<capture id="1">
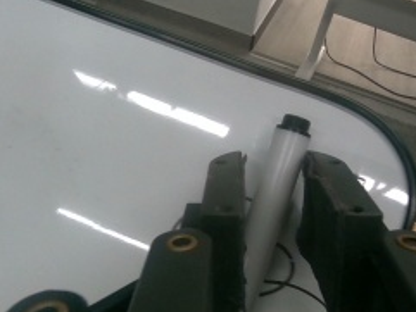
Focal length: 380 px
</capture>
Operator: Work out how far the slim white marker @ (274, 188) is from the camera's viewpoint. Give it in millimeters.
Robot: 90 mm
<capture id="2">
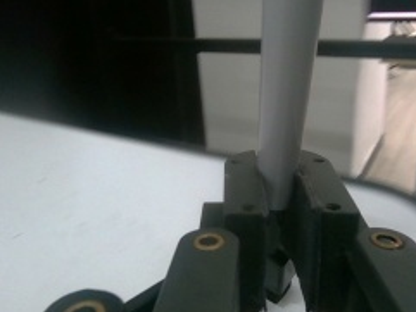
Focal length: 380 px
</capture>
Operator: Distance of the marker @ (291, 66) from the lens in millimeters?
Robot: 76 mm
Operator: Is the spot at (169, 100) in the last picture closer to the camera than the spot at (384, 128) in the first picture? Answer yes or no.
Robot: no
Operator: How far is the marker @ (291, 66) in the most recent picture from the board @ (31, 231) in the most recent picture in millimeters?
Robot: 170 mm
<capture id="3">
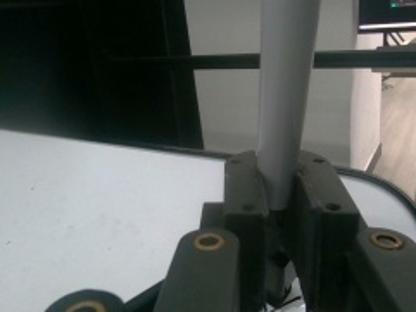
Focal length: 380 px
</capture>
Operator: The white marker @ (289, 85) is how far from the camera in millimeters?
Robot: 79 mm
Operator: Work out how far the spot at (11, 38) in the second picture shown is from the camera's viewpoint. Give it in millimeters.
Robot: 1180 mm
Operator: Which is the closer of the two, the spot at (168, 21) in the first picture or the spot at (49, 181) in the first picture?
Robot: the spot at (49, 181) in the first picture
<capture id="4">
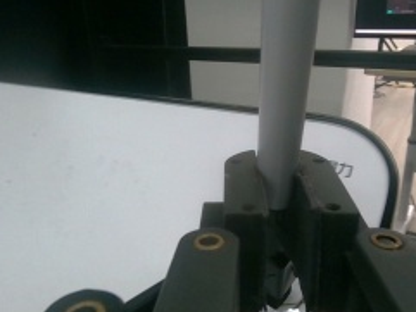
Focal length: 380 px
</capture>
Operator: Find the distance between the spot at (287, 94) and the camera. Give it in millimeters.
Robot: 80 mm
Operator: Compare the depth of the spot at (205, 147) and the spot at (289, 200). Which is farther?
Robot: the spot at (205, 147)
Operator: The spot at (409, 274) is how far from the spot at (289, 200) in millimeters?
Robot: 40 mm
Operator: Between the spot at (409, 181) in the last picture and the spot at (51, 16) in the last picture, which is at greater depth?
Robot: the spot at (409, 181) in the last picture
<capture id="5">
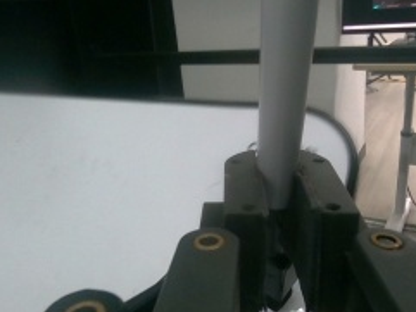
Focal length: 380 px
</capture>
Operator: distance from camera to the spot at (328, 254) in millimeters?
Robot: 74 mm
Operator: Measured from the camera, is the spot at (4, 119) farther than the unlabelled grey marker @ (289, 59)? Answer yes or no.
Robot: yes
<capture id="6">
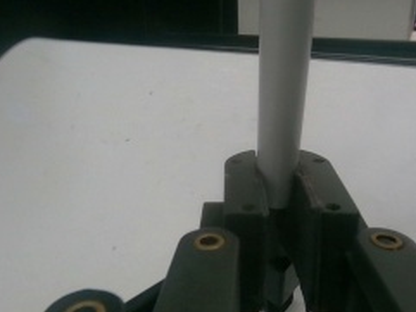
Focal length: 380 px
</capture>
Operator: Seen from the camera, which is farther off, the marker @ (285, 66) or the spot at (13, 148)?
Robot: the spot at (13, 148)
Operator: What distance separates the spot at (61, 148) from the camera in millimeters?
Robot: 226 mm
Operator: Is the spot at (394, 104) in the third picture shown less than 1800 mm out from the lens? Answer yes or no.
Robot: no
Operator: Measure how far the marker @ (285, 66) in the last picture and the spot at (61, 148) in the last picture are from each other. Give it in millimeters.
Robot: 180 mm
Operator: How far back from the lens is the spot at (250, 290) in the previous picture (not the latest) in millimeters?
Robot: 78 mm
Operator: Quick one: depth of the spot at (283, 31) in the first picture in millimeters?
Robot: 1876 mm
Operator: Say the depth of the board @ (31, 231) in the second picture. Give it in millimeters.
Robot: 197 mm
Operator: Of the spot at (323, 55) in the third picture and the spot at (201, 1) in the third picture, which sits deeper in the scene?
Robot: the spot at (201, 1) in the third picture
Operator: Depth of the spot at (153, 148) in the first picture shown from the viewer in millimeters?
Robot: 120 mm
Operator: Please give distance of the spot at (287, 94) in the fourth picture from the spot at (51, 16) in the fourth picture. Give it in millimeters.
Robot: 1395 mm
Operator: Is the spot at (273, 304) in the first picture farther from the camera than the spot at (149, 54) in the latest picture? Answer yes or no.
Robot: no
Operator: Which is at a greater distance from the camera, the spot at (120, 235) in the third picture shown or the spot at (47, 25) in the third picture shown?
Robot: the spot at (47, 25) in the third picture shown
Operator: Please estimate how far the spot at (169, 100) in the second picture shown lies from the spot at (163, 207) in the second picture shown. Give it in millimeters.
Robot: 1506 mm
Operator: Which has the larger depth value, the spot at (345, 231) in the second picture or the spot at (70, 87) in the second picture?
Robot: the spot at (70, 87) in the second picture
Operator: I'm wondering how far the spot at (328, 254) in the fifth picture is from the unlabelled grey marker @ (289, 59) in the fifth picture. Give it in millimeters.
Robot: 41 mm
